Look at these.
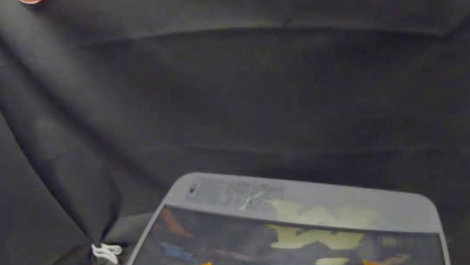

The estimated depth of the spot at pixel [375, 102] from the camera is 54.1 centimeters.
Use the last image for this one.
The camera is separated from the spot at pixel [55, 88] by 68.5 centimeters.
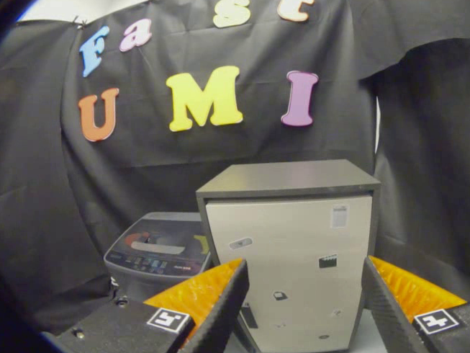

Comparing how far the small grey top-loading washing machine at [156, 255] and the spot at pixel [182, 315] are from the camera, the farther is the small grey top-loading washing machine at [156, 255].
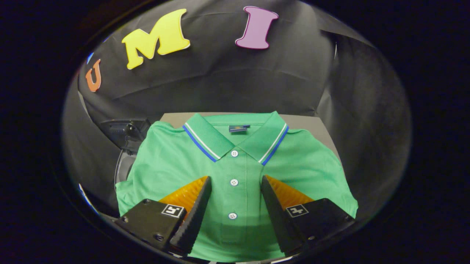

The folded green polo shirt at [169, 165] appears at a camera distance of 12.5 centimeters.
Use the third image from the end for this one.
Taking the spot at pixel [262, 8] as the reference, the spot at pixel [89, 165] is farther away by 36.7 centimeters.
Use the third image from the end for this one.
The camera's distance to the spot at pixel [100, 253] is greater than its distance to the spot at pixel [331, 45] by 49.7 centimeters.
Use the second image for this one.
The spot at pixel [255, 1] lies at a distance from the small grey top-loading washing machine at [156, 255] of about 138.0 centimeters.
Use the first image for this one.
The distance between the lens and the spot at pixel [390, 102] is 53.3 centimeters.
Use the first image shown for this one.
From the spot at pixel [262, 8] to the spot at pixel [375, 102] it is 31.2 centimeters.
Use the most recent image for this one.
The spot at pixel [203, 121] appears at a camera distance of 16.4 centimeters.
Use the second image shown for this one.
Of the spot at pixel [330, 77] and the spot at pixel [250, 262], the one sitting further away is the spot at pixel [330, 77].
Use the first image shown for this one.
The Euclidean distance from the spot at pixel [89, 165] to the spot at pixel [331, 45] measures 79.6 centimeters.
